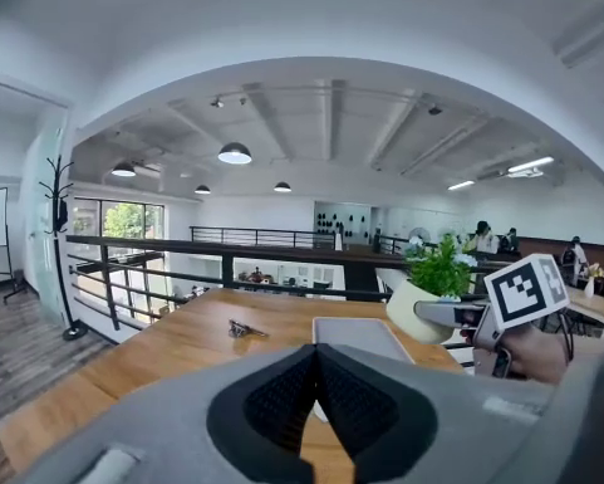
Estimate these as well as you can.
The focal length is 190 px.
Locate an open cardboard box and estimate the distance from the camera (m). No open cardboard box in view, so I can't say.
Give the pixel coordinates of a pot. (407, 306)
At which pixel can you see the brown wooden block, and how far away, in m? This image doesn't seem to have a brown wooden block in it.
